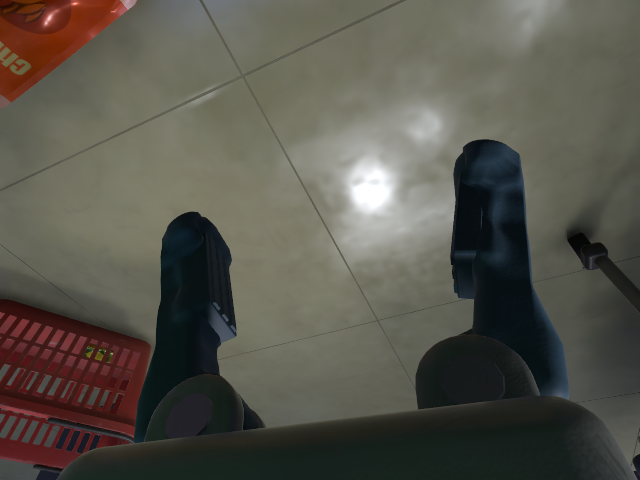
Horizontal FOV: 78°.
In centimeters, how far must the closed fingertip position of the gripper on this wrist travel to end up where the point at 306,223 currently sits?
59.5

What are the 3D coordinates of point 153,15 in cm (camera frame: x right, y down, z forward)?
(-21.0, -28.3, 49.5)

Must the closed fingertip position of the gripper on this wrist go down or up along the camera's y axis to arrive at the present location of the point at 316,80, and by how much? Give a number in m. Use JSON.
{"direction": "up", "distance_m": 0.211}

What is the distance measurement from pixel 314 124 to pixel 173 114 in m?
0.21

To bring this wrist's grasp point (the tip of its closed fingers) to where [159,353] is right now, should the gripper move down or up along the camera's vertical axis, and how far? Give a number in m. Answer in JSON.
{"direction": "down", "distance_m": 0.036}

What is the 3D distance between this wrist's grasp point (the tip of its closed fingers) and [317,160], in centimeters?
52.0

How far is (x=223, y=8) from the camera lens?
0.49 metres

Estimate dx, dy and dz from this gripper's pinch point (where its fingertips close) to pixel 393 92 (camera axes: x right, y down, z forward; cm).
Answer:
(10.0, -19.8, 43.3)

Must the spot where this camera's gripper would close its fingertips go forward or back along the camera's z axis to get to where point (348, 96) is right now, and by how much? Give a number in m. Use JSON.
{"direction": "forward", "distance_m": 0.438}

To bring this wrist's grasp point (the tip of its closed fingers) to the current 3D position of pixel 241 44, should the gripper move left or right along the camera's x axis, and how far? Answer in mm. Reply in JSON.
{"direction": "left", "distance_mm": 107}

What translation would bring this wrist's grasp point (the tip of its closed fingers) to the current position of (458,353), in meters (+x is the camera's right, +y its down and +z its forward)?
(0.020, 0.030, -0.057)

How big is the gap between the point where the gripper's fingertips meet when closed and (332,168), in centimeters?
52.7

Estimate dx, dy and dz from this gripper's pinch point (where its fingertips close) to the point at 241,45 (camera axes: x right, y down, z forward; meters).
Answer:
(-0.107, -0.246, 0.395)

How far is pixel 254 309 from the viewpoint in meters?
0.89

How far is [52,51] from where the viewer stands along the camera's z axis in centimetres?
41.9

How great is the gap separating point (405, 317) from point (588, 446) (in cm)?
88.8

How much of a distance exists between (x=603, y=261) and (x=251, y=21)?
66.0cm

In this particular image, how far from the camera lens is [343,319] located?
0.91 metres

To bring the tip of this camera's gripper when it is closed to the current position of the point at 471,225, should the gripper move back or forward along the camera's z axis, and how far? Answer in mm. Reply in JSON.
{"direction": "back", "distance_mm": 35}

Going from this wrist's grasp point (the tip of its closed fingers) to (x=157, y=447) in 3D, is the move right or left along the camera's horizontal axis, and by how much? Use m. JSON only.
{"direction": "left", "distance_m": 0.026}
